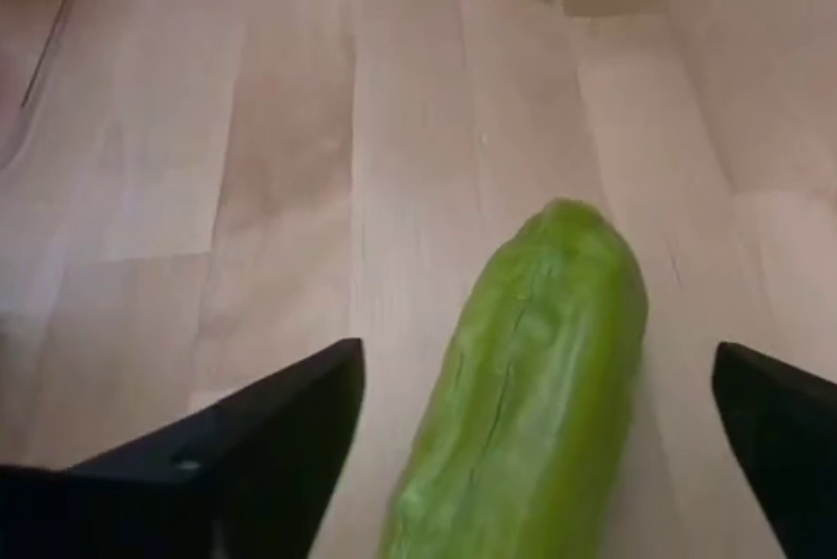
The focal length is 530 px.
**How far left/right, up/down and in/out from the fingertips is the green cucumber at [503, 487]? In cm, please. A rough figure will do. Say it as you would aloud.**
One centimetre to the left, then two centimetres down, then one centimetre back.

